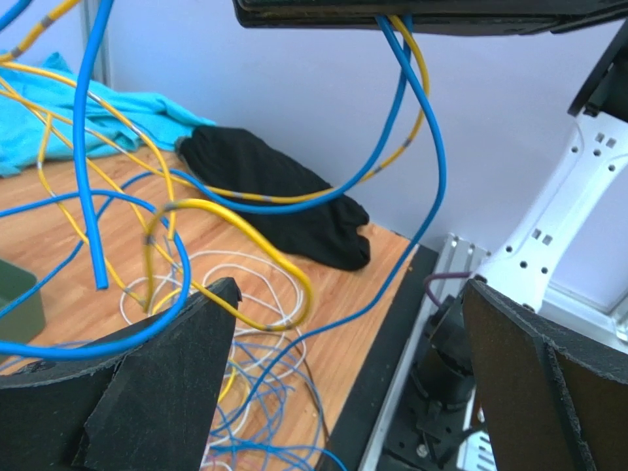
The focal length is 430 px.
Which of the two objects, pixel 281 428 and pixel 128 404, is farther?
pixel 281 428

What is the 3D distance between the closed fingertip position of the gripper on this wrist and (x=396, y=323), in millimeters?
397

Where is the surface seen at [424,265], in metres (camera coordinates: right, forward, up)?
(0.170, 0.636, -0.046)

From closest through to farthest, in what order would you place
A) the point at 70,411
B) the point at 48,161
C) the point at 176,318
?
1. the point at 70,411
2. the point at 176,318
3. the point at 48,161

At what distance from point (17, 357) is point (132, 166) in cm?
32.9

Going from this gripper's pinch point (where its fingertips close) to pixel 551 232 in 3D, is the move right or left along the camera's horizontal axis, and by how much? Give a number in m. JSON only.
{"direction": "right", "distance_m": 0.195}

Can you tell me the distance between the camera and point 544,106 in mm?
548

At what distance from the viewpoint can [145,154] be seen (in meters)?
0.671

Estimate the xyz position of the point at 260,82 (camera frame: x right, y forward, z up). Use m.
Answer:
(-0.086, 0.714, 0.254)

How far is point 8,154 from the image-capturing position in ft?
1.875

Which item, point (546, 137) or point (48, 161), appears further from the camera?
point (48, 161)

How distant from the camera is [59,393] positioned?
64 mm

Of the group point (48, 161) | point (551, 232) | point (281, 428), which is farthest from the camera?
point (48, 161)

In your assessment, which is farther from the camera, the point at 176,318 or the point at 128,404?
the point at 176,318

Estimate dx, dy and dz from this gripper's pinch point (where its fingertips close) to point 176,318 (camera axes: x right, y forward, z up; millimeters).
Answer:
(-47, -39, 0)

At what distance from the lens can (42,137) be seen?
598mm

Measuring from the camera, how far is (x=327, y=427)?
39.9cm

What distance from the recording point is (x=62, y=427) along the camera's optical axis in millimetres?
64

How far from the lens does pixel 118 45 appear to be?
0.806 m

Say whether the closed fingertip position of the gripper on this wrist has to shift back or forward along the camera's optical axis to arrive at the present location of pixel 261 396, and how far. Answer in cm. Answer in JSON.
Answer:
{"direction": "forward", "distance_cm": 25.9}

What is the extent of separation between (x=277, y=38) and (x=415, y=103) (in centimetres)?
23.9

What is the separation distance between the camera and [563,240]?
0.352 m

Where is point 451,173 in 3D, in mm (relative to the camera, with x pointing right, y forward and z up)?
(216, 650, 97)

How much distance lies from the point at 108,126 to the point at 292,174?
0.276m

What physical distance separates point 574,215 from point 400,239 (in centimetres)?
32.6

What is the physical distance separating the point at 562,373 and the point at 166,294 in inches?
17.71

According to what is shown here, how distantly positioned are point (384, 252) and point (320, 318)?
0.175 metres
